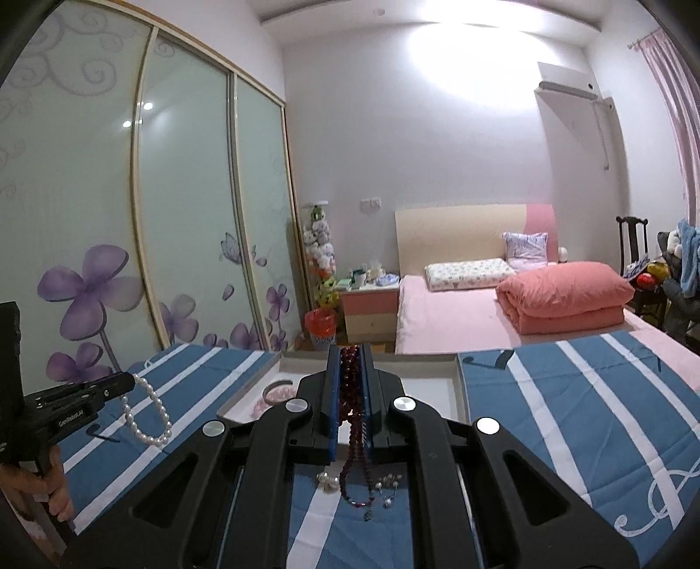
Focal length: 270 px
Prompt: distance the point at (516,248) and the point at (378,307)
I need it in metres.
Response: ~1.229 metres

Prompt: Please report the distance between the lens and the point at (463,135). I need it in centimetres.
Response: ~190.8 centimetres

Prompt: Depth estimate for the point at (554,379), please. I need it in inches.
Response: ~12.4 inches

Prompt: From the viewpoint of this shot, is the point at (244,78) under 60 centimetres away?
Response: no

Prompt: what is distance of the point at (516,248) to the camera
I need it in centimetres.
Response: ~187.3 centimetres

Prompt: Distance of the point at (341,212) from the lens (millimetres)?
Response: ~2304 millimetres

